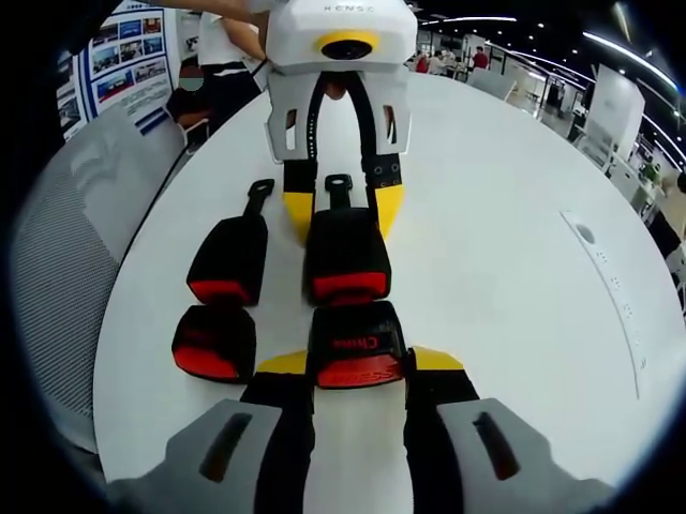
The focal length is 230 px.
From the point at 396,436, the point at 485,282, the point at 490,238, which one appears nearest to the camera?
the point at 396,436

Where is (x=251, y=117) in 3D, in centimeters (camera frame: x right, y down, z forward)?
(-25.2, -34.6, 46.3)

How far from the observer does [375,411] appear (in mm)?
107

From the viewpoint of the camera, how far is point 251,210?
20.7cm

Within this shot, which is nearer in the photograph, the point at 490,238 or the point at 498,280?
the point at 498,280

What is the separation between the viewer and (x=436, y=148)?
12.03 inches

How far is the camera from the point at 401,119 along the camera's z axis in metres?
0.131

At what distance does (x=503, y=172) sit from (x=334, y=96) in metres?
0.278

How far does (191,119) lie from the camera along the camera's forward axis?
1197 mm

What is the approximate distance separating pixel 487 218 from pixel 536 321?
120 millimetres

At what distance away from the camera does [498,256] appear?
0.585 feet

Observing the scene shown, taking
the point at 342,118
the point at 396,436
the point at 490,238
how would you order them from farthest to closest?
the point at 342,118 → the point at 490,238 → the point at 396,436

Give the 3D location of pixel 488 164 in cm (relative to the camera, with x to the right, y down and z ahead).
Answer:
(21.5, -13.8, 28.7)

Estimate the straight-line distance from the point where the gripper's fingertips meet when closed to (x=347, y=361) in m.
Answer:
0.026

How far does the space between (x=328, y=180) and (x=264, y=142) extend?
0.641 ft

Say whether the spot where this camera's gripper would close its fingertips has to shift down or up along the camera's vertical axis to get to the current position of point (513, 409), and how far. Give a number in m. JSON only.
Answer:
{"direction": "down", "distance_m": 0.045}

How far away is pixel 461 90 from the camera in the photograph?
689 mm

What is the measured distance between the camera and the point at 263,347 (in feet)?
0.433

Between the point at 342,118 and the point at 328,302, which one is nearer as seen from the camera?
the point at 328,302

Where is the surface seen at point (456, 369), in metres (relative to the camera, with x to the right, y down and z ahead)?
(0.045, 0.050, 0.080)

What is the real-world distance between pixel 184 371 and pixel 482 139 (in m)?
0.527

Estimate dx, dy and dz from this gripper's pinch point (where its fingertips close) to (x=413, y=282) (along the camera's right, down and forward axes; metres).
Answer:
(0.043, -0.040, 0.039)

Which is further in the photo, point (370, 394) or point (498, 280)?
point (498, 280)

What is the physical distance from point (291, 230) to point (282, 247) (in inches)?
0.80

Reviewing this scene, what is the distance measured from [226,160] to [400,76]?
30.6 cm

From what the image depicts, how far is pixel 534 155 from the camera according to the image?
0.340m

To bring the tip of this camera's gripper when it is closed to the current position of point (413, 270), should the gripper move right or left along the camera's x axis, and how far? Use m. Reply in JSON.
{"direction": "right", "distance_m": 0.045}
